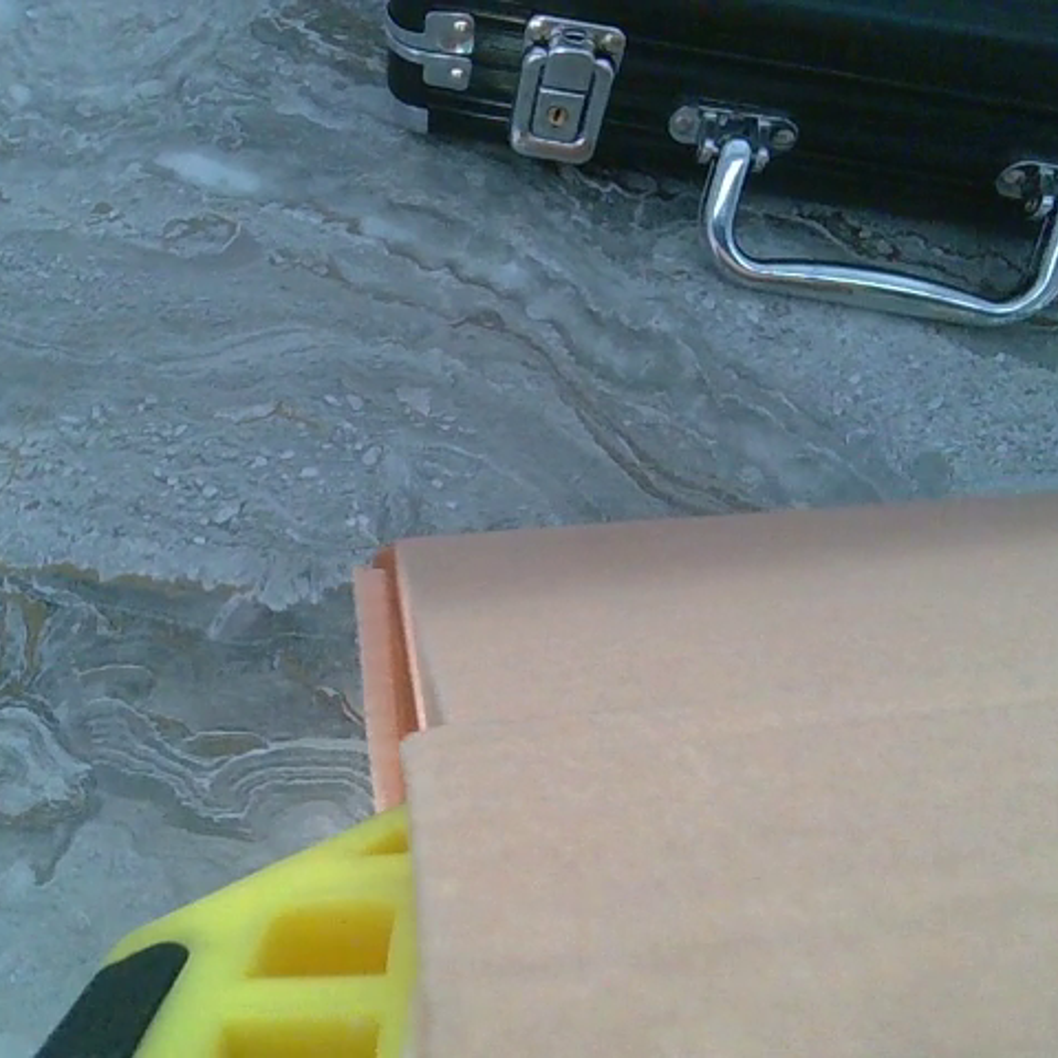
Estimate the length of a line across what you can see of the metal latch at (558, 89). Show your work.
Physical span ≈ 2.4 cm
Edge pixels: (521, 83), (607, 98)
Apparent span = sqrt((607 - 521)^2 + (98 - 83)^2) = 87 px
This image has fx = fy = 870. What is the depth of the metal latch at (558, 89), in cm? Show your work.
Distance = focal length * physical span / apparent span = 870 * 2.4 / 87 = 24.0 cm
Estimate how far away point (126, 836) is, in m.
0.173
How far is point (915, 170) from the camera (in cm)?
24.8
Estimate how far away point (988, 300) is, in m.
0.244
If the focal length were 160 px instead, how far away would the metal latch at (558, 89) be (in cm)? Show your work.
Distance = focal length * physical span / apparent span = 160 * 2.4 / 87 = 4.4 cm
